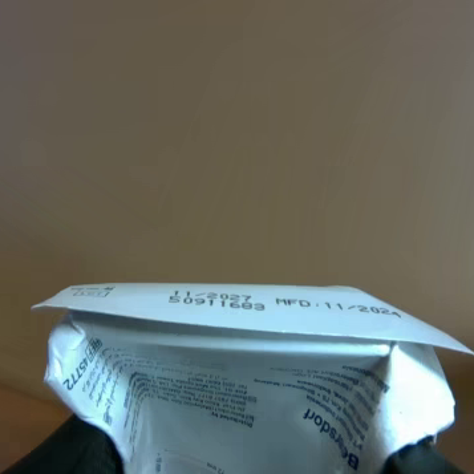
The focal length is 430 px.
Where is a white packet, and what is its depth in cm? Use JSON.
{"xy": [233, 379], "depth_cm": 7.5}
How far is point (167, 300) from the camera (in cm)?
7.6
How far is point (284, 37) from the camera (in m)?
0.19
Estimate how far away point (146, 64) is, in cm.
19.3
